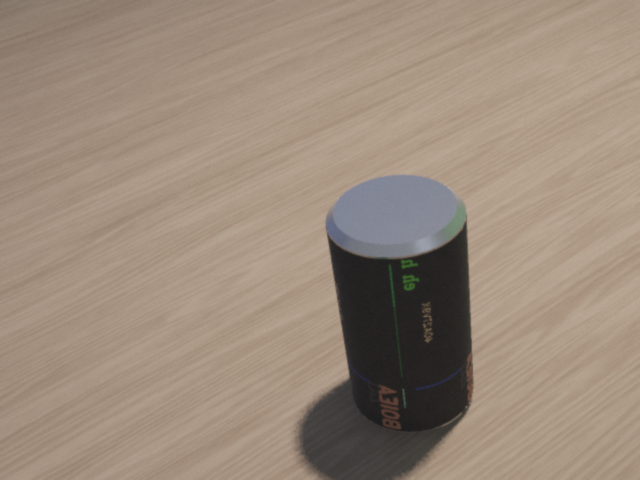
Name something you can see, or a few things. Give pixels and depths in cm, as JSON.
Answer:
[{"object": "can", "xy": [404, 300], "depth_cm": 38.2}]

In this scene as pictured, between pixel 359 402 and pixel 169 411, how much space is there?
0.364ft

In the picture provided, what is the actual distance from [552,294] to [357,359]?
0.155 metres

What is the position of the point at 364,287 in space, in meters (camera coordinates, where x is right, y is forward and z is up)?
(0.020, 0.384, -0.022)

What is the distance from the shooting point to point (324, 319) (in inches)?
20.52

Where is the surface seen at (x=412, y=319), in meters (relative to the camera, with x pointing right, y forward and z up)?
(0.043, 0.389, -0.037)

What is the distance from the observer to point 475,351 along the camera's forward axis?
481mm

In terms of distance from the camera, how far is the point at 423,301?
38.4cm

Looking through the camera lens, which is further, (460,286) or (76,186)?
(76,186)

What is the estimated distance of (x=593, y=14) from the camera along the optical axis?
84.5 cm

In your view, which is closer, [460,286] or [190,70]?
[460,286]

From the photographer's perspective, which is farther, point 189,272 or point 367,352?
point 189,272

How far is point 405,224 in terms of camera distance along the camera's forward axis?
38.0cm

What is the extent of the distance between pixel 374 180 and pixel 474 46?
454 millimetres

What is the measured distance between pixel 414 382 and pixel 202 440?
0.405ft

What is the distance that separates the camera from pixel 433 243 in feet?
1.213

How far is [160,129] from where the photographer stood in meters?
0.766

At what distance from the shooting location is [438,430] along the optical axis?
0.438 metres
